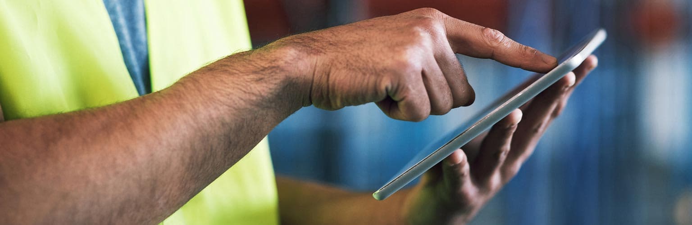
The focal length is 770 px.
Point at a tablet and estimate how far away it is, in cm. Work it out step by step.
Pixel: (490, 115)
Edge pixels: (372, 196), (605, 34)
Size in pixels = √((605 − 372)² + (196 − 34)²) = 284 px
Real size ≈ 21.5 cm
Depth = focal length × real size ÷ size in pixels = 770 × 21.5 ÷ 284 = 58.3 cm
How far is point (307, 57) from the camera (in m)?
0.593
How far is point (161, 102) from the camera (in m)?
0.553
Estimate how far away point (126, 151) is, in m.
0.523
